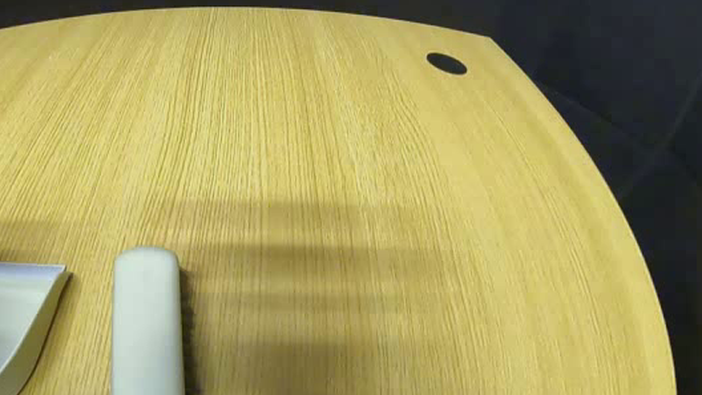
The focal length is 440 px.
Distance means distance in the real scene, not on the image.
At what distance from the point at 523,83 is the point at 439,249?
0.419 m

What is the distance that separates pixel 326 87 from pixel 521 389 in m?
0.377

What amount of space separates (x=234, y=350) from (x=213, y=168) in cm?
17.4

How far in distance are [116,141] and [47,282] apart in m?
0.171

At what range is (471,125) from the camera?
1.549 feet

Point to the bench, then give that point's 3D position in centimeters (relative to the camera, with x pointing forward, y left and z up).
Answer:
[346,266], at (30.4, 0.2, -5.5)

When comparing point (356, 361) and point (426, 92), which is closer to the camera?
point (356, 361)

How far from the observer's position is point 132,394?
0.511 ft

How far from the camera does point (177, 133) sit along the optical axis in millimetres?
358

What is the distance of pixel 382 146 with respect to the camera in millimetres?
406

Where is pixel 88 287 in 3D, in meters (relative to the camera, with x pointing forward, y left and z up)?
(0.236, 0.172, -0.067)

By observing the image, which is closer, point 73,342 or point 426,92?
point 73,342

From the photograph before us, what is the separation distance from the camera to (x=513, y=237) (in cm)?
36.9

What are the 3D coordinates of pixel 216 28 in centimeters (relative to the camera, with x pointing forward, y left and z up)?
(52.0, 16.1, 26.6)

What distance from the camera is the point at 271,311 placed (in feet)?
0.866

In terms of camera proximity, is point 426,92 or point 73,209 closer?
point 73,209

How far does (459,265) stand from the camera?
0.331 metres

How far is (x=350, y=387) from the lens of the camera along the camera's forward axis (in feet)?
0.796
